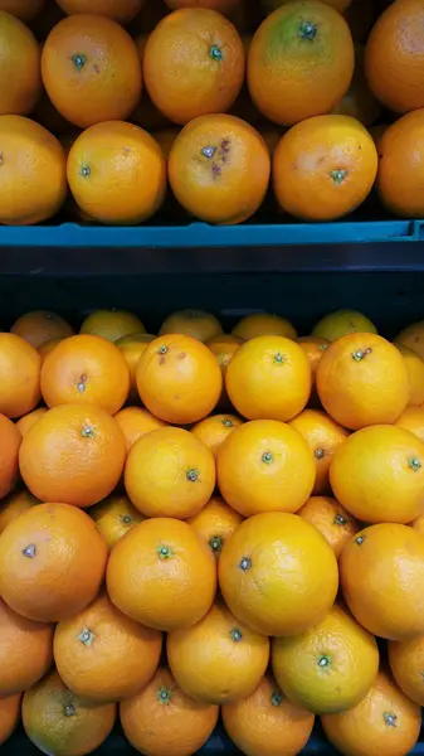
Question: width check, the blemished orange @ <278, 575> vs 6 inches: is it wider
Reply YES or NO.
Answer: NO.

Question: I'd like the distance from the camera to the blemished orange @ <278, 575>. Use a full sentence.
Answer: In camera coordinates, the blemished orange @ <278, 575> has a depth of 21.0 inches.

